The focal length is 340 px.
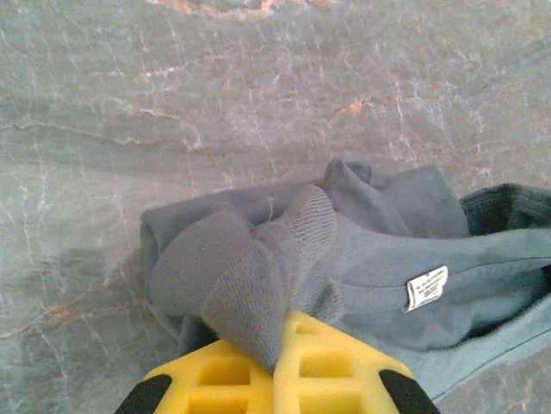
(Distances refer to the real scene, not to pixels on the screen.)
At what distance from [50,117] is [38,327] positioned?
110 mm

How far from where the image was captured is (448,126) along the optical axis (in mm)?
375

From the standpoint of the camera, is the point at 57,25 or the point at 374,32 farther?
the point at 374,32

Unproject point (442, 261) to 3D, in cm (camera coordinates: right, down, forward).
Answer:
(7.8, 2.4, 15.3)

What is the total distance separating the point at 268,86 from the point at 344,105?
78mm

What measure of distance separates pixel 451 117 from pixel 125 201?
1.174 ft

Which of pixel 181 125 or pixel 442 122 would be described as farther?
pixel 442 122

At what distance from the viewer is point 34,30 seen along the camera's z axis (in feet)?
0.615

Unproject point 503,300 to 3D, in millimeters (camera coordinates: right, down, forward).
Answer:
(117, 47, 169)

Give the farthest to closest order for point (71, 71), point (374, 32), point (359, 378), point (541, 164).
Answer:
point (541, 164), point (374, 32), point (71, 71), point (359, 378)

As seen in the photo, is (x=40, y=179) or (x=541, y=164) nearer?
(x=40, y=179)

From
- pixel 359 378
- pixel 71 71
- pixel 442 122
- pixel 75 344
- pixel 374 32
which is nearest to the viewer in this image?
pixel 359 378

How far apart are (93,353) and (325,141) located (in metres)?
0.218

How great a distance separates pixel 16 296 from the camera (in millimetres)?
164

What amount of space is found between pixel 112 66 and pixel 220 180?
0.313ft

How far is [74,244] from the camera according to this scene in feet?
0.589

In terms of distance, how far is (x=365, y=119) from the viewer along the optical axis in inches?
12.17

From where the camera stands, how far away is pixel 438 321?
158mm

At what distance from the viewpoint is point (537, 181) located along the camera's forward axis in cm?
46.4

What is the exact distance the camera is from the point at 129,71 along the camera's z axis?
210 mm

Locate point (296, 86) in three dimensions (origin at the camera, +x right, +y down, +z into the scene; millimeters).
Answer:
(21, -99, 275)

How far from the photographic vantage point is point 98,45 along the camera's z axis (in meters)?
0.203

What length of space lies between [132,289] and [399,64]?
33.0cm
